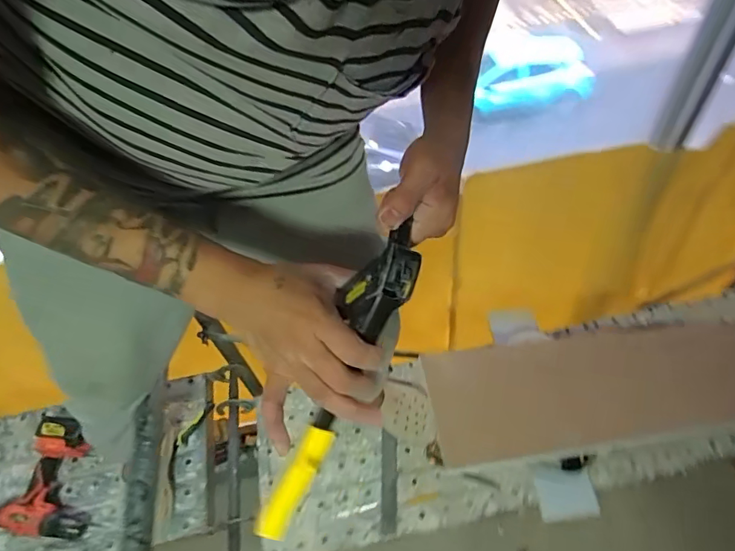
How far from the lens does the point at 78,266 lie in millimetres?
566

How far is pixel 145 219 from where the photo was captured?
361mm

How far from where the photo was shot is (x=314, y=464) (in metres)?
0.363

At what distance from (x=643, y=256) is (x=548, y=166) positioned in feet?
2.107

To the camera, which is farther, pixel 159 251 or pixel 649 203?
pixel 649 203

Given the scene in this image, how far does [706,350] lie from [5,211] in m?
1.346

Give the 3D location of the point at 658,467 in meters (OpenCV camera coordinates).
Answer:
(0.627, 0.414, 0.979)

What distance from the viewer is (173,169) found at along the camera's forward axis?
43.4 centimetres

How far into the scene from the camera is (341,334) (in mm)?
349

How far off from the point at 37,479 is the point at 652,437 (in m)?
1.361

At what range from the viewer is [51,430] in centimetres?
108.8

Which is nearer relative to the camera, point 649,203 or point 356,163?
point 356,163

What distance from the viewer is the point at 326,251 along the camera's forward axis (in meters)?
0.702

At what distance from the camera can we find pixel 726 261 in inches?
66.06

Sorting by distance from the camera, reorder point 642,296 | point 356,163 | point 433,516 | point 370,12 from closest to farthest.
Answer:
point 370,12
point 356,163
point 433,516
point 642,296

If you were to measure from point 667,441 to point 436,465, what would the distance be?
51.3 centimetres

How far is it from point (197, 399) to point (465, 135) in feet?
3.353

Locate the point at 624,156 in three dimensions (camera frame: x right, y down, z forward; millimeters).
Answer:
(759, -350, 1346)

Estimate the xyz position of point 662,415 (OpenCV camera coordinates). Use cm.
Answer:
(67.7, 32.1, 104.1)

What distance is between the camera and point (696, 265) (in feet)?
5.646

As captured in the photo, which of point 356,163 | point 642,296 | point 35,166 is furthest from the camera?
point 642,296

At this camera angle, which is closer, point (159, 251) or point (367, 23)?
point (367, 23)

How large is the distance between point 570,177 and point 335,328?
1.292 meters
